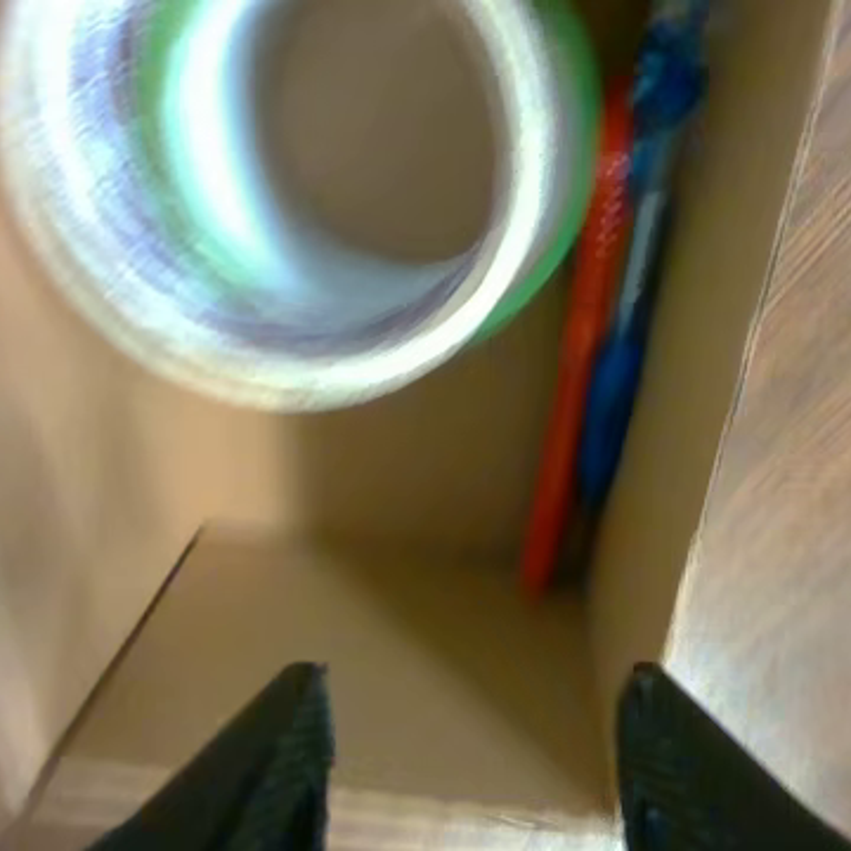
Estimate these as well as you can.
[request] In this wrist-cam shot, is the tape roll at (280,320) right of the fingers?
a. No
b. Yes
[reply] a
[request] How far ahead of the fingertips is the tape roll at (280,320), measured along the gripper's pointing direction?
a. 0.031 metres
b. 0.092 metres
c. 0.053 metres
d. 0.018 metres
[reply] b
